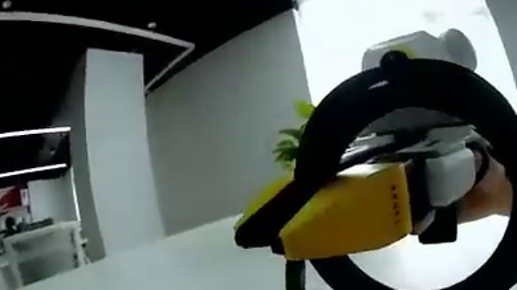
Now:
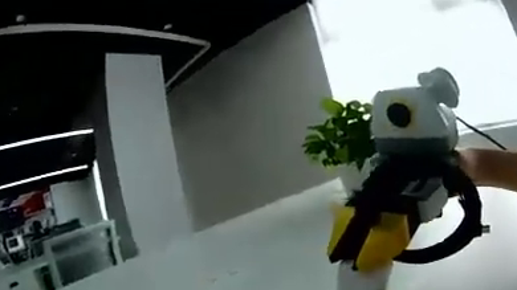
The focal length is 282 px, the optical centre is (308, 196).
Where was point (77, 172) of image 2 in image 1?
[55, 171]
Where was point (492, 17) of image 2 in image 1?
[481, 32]
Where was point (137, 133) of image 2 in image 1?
[112, 133]
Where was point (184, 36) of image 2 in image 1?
[168, 36]
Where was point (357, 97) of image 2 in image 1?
hidden
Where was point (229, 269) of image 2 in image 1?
[175, 285]
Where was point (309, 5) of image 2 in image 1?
[294, 12]
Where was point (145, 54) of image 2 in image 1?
[127, 53]
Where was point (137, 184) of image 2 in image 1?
[108, 186]
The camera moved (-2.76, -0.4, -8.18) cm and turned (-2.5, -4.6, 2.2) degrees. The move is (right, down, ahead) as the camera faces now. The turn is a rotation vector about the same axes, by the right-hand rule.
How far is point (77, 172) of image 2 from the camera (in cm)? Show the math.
In image 1: (55, 171)
Lens distortion: too large to triangulate
Depth ≈ 428.6 cm
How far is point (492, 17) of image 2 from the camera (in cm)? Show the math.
In image 1: (481, 32)
Lens distortion: too large to triangulate
Depth ≈ 156.1 cm
